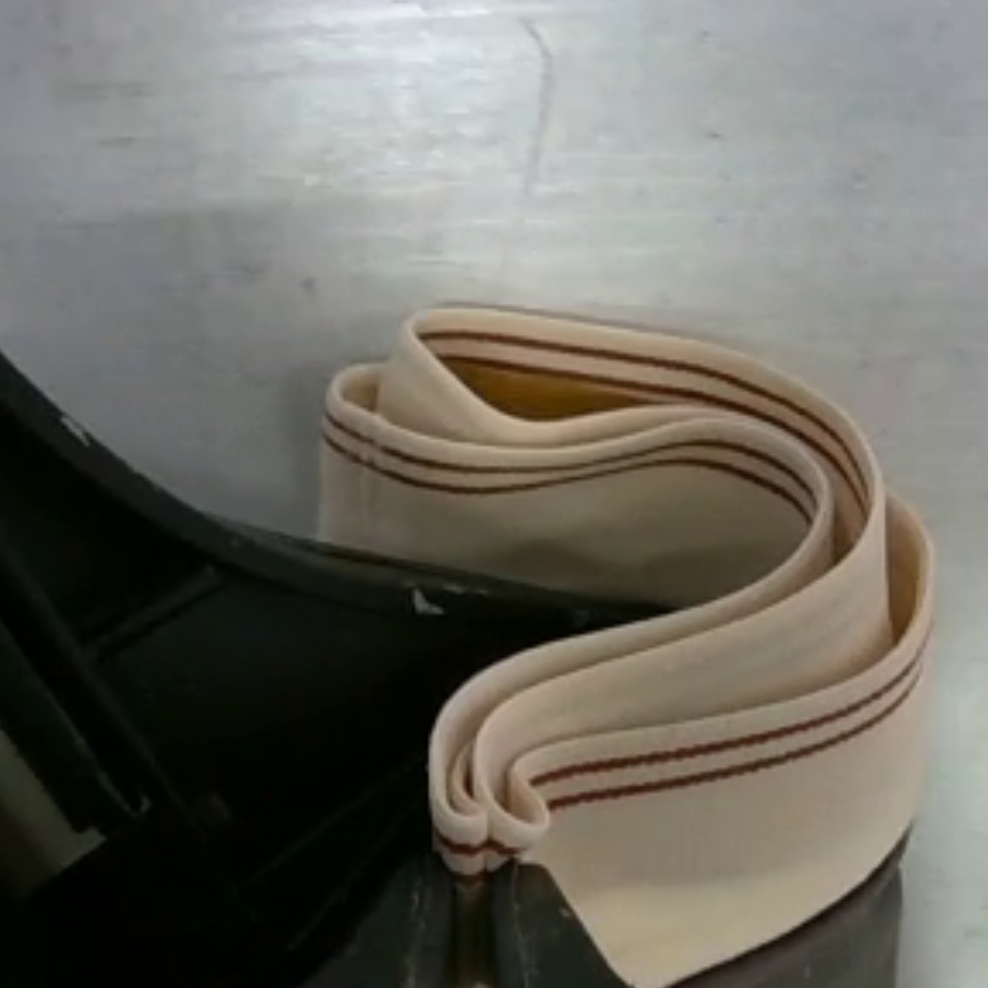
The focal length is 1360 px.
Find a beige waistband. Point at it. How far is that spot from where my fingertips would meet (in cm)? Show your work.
Where the fingertips would meet: pixel (450, 869), depth ≈ 14.9 cm
Beige waistband: pixel (708, 763), depth ≈ 15.6 cm
Ahead = object depth − fingertip depth = 15.6 − 14.9 = 0.7 cm
Right of the fingertips ≈ 3.0 cm
Down from the fingertips ≈ -1.1 cm
Total distance = √(ahead² + right² + down²) = √(0.7² + 3.0² + (-1.1)²) = 3.3 cm
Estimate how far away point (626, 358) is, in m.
0.17
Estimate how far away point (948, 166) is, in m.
0.16
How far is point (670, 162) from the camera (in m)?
0.17
